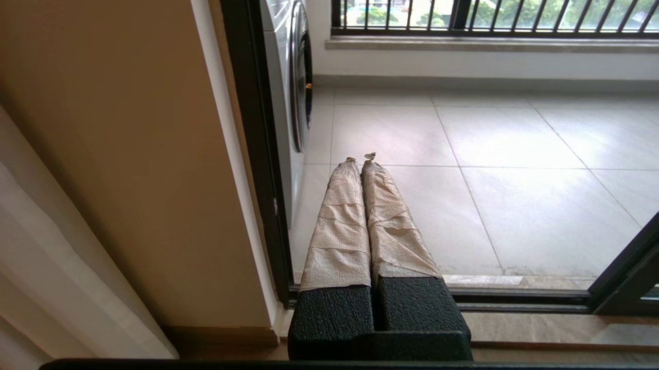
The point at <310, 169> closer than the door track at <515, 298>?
no

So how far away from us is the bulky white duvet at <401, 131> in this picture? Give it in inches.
There isn't a bulky white duvet in this view.

